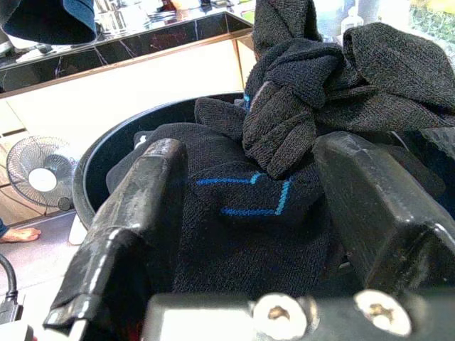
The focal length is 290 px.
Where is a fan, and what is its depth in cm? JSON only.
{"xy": [41, 163], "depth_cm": 93.5}
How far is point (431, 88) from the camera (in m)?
0.109
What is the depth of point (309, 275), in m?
0.125
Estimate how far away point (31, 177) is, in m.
0.927
